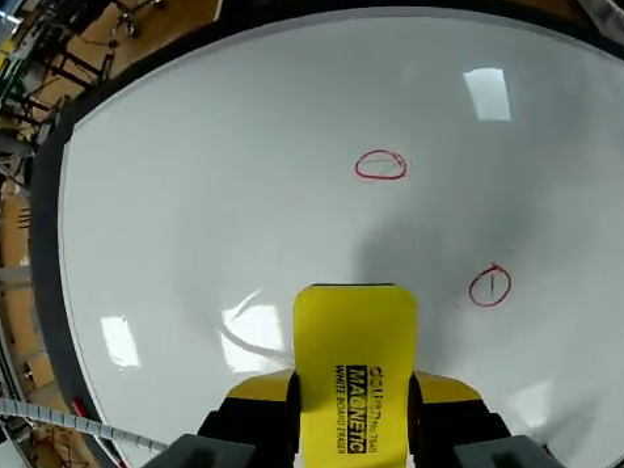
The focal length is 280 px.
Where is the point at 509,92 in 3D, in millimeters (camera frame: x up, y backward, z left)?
(119, -158, -150)

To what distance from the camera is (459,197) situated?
0.164 meters

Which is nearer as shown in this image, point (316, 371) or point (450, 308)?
point (316, 371)

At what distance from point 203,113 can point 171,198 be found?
7.4 cm

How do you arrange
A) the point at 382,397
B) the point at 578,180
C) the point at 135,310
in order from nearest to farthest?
the point at 382,397, the point at 578,180, the point at 135,310

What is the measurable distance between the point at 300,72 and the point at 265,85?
0.029m

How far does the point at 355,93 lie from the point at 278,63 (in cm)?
7.1

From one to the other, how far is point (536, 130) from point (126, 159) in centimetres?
36.1

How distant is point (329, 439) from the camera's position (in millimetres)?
85

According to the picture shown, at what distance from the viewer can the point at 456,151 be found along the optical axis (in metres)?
0.165

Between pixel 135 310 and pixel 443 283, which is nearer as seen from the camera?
pixel 443 283

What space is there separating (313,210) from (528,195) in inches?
6.16

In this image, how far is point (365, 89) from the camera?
0.587 ft

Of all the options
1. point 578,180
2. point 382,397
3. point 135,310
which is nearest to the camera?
point 382,397

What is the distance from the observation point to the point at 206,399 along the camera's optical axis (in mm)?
194

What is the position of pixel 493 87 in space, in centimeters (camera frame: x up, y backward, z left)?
(12.1, -16.0, -13.6)

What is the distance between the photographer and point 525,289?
0.151m

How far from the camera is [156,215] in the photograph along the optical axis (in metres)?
0.207

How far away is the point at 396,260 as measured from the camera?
0.559 ft

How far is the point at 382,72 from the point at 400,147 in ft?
0.209

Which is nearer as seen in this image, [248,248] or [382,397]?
[382,397]

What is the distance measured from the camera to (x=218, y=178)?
7.73 inches

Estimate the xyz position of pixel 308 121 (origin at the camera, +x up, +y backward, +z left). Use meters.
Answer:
(0.080, -0.185, 0.004)
